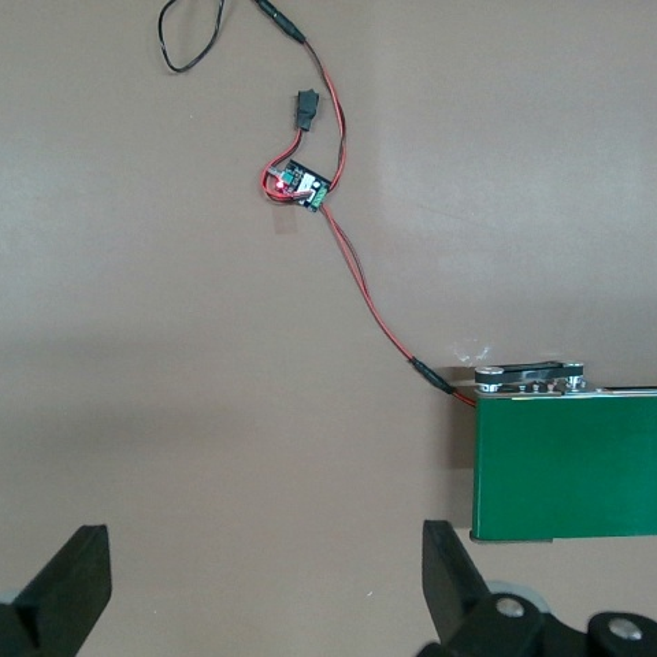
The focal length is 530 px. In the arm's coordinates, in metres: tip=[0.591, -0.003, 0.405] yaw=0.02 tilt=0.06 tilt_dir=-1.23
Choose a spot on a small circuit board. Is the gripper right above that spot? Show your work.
Small circuit board: at (300, 181)
Spot straight below the gripper: (285, 336)
Gap right in the image ≈ 0.019 m
Gap up in the image ≈ 0.161 m
Image right, in the arm's axes = (cos(yaw), sin(yaw)) = (cos(0.02), sin(0.02)) = (1.000, 0.020)
Image up, in the arm's axes = (-sin(yaw), cos(yaw)) = (-0.020, 1.000)
Move = gap right × image right + gap up × image up = 0.019 × (1.000, 0.020) + 0.161 × (-0.020, 1.000) = (0.016, 0.161) m
New position = tip + move = (0.591, -0.003) + (0.016, 0.161) = (0.607, 0.158) m
Length of the move = √(0.016² + 0.161²) = 0.162 m
Lined up (within 0.02 m)? 0.162 ≥ 0.02, so no
